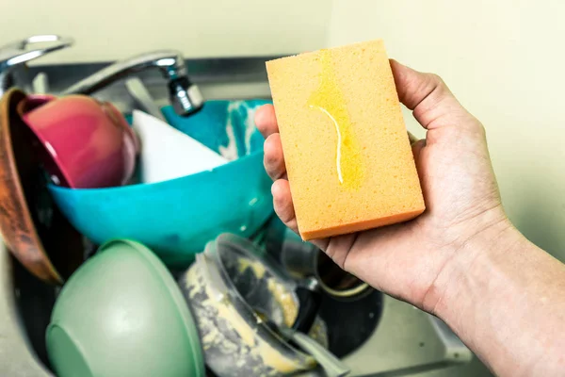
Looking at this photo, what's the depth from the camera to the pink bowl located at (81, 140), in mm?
765 mm
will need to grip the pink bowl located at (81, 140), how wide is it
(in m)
0.152 m
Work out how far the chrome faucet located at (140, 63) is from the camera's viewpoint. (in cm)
85.3 cm
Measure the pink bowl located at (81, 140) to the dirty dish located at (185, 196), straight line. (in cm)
13.2 cm
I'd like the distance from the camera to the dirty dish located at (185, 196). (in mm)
768 mm
